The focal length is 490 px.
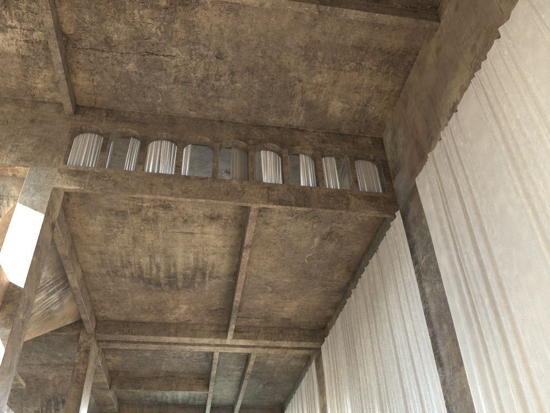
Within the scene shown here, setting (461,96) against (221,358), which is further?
(221,358)

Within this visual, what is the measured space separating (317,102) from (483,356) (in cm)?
761

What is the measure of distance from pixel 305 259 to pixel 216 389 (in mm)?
11182

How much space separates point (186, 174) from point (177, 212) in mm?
992

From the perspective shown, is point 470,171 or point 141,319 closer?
point 470,171

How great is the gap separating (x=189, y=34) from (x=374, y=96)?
470cm

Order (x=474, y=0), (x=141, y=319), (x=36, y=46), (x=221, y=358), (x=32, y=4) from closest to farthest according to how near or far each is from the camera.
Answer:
(x=474, y=0)
(x=32, y=4)
(x=36, y=46)
(x=141, y=319)
(x=221, y=358)

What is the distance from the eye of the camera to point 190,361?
1949cm

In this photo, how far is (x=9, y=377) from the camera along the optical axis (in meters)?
8.41

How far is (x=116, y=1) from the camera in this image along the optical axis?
35.2ft

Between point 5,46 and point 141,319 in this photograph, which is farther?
point 141,319

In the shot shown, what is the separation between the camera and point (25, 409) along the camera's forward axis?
19.0 m

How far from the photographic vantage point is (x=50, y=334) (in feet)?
52.6

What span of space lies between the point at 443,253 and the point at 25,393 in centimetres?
1779

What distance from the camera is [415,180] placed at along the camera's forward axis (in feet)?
36.9

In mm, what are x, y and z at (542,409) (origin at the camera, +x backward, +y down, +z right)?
(-6091, 2649, 3510)

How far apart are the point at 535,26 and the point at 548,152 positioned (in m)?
1.94

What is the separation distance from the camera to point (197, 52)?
11635mm

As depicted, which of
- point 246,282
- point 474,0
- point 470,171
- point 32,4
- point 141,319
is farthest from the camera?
point 141,319

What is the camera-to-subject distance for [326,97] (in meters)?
12.7

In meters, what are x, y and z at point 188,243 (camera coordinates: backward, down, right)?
(-13.38, 1.01, -2.38)

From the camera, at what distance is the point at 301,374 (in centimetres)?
2071

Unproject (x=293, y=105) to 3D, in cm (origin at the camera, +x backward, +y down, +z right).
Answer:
(-1281, -254, 46)
